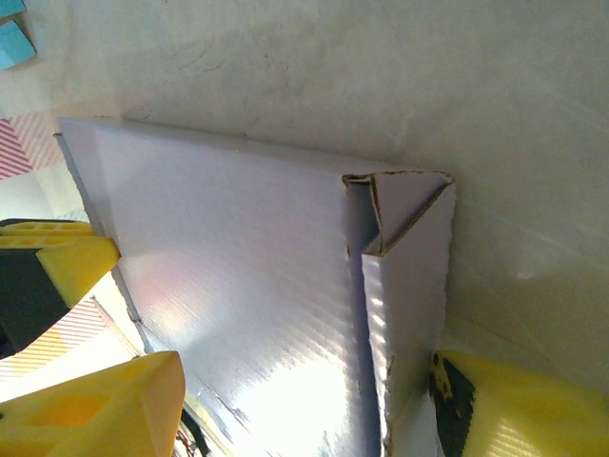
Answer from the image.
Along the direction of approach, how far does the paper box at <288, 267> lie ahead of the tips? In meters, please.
Approx. 0.012 meters
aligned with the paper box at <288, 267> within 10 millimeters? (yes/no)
No
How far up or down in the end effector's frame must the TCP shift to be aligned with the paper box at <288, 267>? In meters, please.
0.023 meters up
